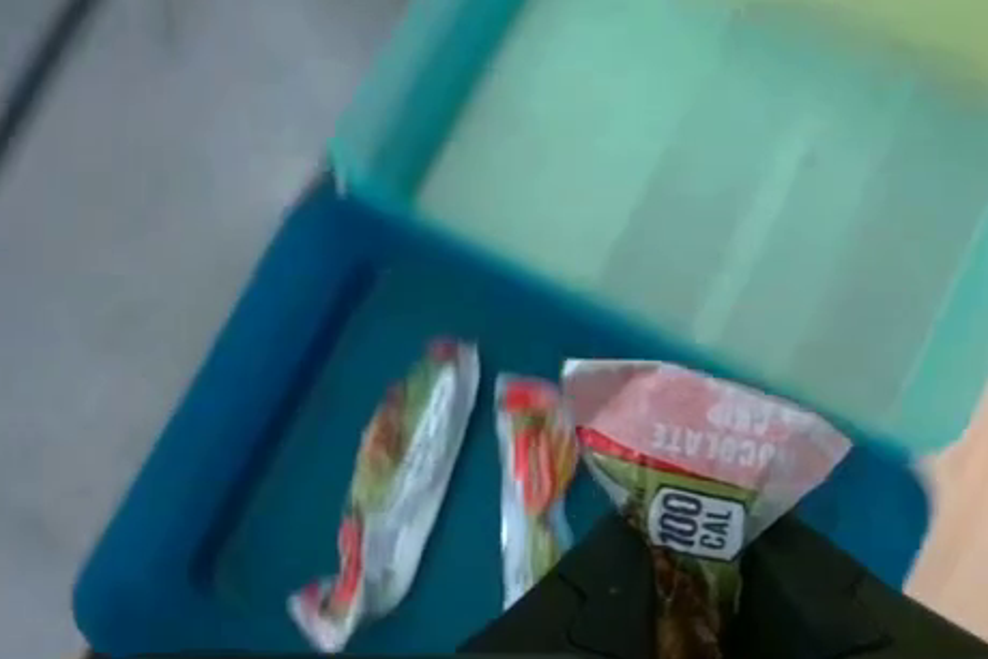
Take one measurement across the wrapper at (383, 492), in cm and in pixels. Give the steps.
Real size ≈ 3.7 cm
Opposite edges: (352, 478), (436, 516)
Size in the image = √((436 - 352)² + (516 - 478)²) = 92 px
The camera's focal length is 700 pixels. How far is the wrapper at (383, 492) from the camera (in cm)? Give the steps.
Distance from the camera = focal length · real size / size in the image = 700 · 3.7 / 92 = 28.2 cm
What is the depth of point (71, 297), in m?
1.291
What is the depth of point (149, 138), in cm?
133.6
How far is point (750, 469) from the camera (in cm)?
7.9
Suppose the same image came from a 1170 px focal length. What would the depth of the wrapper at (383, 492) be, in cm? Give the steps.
Distance from the camera = focal length · real size / size in the image = 1170 · 3.7 / 92 = 47.1 cm
